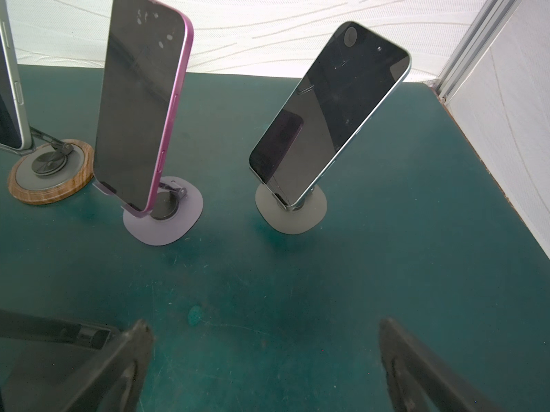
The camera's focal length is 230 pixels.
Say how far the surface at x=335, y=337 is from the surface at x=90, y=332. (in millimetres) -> 200mm or so.
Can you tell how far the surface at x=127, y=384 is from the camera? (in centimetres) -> The camera is 7.7cm from the surface at x=127, y=384.
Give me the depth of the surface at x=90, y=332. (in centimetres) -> 17.5cm.
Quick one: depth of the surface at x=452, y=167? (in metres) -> It's 0.335m away.
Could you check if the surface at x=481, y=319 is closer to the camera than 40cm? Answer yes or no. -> Yes
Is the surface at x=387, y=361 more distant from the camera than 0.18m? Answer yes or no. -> No
